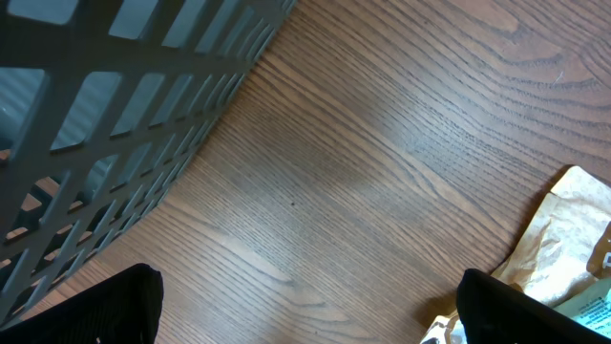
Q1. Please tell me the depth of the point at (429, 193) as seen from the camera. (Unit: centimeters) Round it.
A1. 27 cm

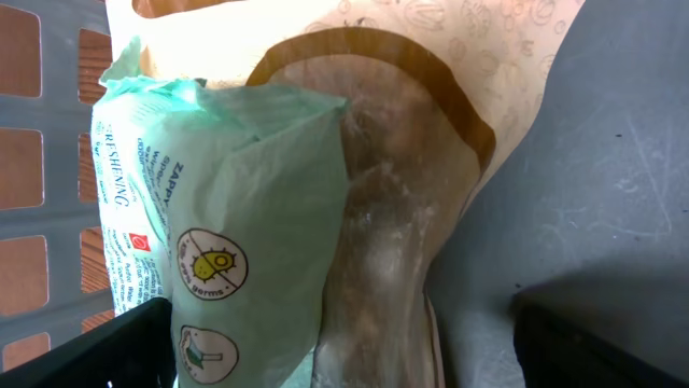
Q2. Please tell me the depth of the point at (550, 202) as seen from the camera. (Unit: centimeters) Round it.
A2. 9 cm

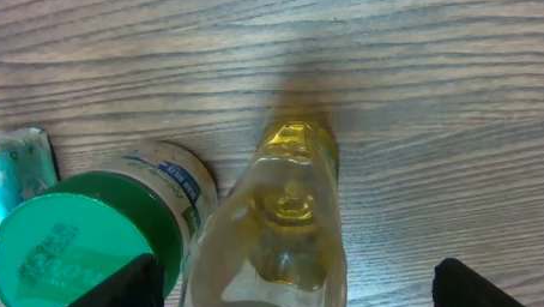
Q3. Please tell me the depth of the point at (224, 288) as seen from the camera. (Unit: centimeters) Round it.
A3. 8 cm

